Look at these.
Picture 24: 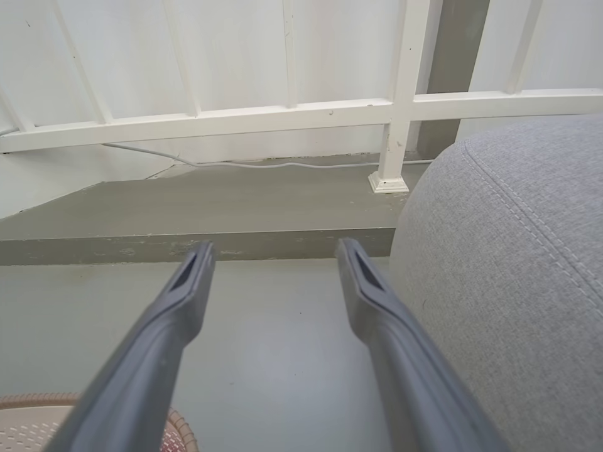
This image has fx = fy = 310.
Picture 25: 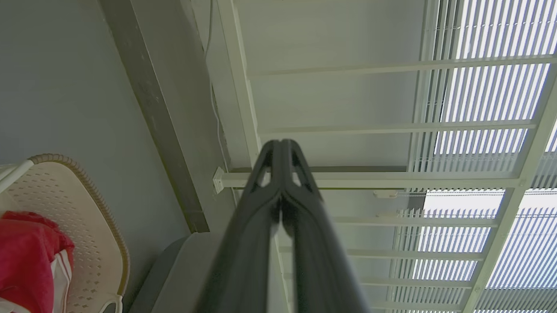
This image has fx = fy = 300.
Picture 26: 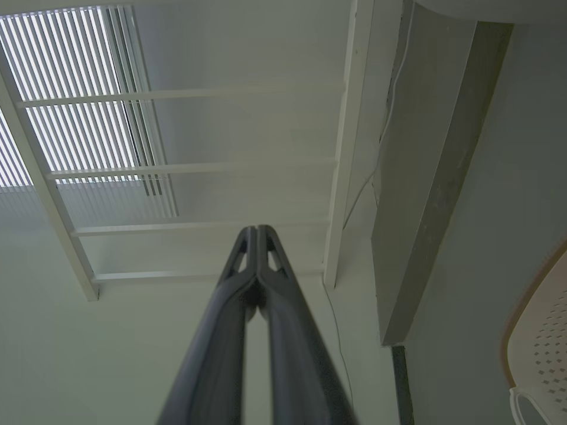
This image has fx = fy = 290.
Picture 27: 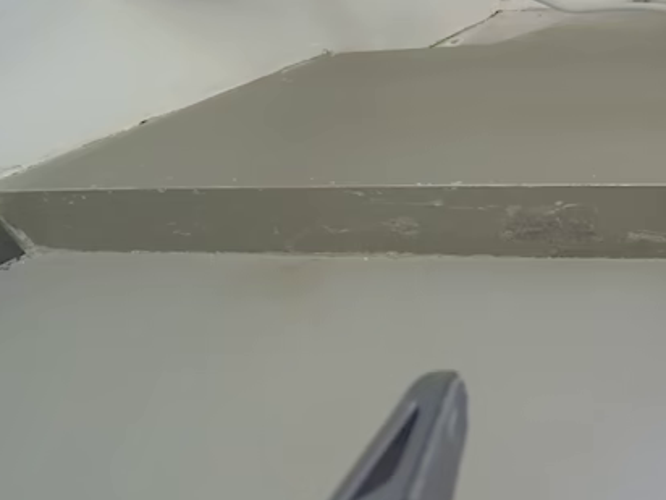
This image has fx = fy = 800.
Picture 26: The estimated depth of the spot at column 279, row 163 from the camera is 1008 mm.
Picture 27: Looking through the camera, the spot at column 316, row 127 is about 821 mm away.
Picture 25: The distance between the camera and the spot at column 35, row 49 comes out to 464 mm.
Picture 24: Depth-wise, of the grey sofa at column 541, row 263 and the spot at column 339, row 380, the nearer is the grey sofa at column 541, row 263.
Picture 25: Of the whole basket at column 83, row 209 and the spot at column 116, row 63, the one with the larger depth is the spot at column 116, row 63.
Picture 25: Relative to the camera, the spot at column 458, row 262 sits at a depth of 1181 mm.
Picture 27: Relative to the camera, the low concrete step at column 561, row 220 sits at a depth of 636 mm.
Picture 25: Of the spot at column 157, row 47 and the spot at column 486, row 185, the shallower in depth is the spot at column 157, row 47.
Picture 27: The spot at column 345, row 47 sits 960 mm from the camera.
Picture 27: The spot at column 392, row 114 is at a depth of 795 mm.
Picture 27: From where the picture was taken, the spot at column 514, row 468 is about 515 mm away.
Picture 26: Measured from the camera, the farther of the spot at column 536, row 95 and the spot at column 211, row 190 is the spot at column 211, row 190.
